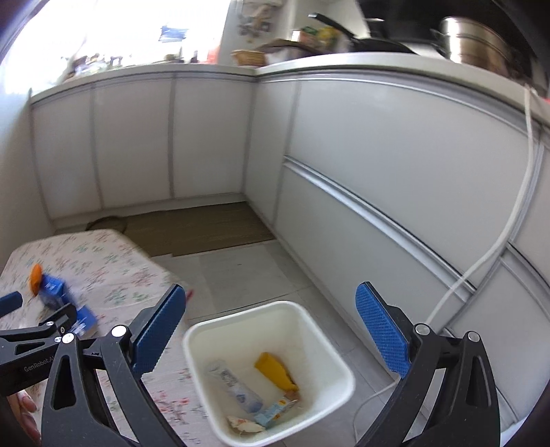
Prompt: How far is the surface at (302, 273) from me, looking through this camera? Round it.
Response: about 83 cm

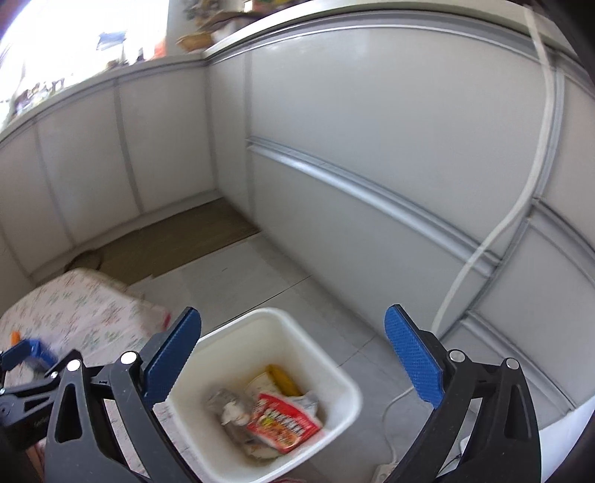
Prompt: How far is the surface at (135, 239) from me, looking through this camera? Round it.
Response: about 89 cm

